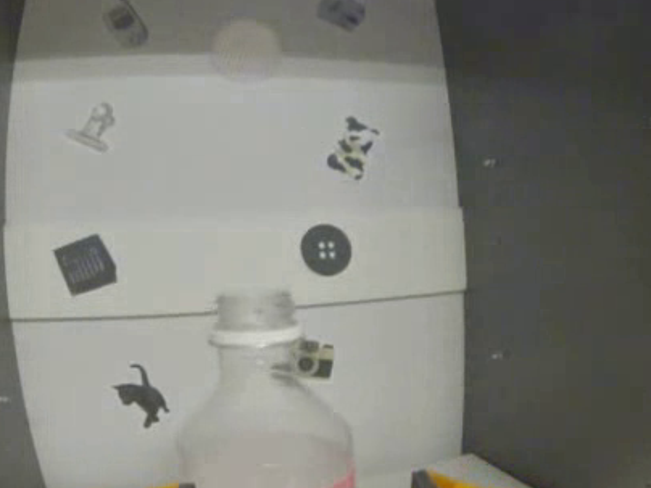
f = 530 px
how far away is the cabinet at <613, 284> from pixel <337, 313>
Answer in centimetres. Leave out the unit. 21.4
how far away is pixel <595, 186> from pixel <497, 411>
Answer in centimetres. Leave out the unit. 22.7
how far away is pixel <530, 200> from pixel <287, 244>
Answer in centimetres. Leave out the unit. 19.0
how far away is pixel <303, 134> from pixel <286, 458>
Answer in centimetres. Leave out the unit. 32.3
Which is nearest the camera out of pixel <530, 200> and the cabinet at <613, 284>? cabinet at <613, 284>
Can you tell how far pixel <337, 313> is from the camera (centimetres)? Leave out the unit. 41.0
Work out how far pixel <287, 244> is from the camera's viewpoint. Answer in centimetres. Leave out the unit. 40.3
